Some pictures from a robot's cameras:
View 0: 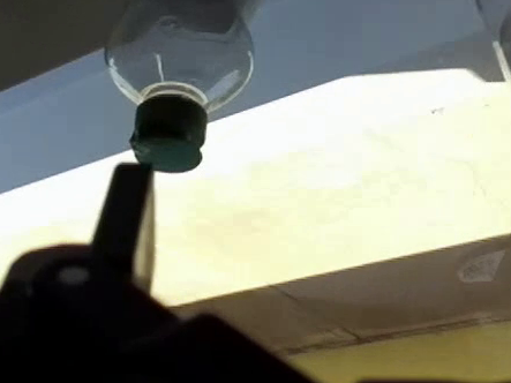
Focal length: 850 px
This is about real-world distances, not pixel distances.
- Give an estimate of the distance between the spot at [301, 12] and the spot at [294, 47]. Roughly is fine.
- Roughly 33mm.
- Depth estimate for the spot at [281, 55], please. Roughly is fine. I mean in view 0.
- I'd say 494mm.
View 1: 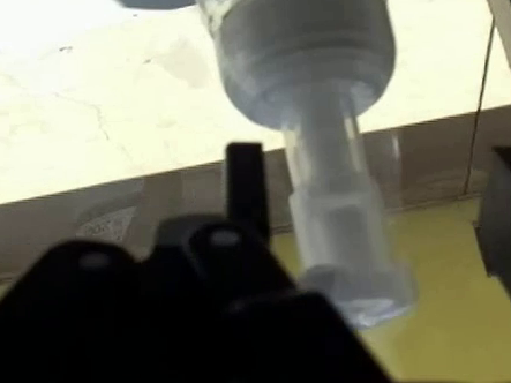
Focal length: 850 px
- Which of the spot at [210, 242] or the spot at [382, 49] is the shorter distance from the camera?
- Pretty sure it's the spot at [210, 242].
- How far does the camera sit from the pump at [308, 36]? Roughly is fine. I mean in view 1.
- Around 188mm.
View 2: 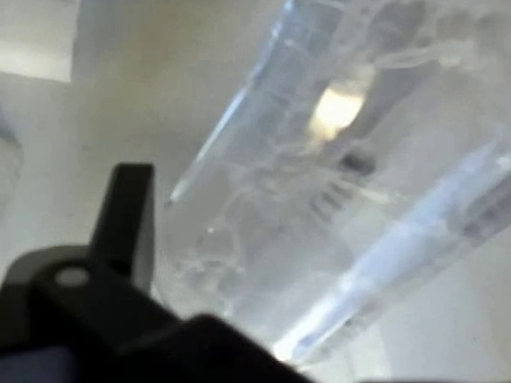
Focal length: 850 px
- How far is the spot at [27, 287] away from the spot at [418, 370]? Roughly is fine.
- That's roughly 154mm.
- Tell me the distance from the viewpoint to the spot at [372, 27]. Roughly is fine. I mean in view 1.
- Depth: 192mm.
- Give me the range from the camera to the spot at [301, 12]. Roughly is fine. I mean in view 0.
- It's 456mm away.
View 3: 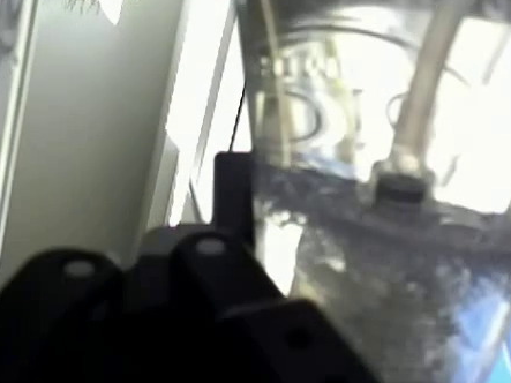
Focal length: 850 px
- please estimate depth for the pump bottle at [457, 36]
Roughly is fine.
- Close to 139mm.
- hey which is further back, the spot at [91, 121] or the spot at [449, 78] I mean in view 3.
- It would be the spot at [91, 121].
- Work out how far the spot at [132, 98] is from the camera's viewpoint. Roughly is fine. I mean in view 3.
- Close to 2059mm.
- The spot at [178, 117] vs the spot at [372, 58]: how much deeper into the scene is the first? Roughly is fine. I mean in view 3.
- The spot at [178, 117] is 1849mm farther back.
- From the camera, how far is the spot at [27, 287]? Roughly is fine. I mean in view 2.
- Somewhere near 114mm.
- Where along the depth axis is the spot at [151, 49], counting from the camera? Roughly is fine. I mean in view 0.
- Roughly 355mm.
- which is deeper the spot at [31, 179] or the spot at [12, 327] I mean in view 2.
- The spot at [31, 179] is further.
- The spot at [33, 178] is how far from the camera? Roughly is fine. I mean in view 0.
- Roughly 638mm.
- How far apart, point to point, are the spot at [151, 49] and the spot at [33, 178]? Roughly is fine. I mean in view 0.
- Somewhere around 312mm.
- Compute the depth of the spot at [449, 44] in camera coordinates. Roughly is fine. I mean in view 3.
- Approximately 140mm.
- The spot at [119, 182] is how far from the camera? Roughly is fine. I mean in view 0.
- I'd say 146mm.
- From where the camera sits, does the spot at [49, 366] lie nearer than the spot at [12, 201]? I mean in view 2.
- Yes
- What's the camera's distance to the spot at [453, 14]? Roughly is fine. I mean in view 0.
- Approximately 452mm.
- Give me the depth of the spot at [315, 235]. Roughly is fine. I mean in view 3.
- Close to 156mm.
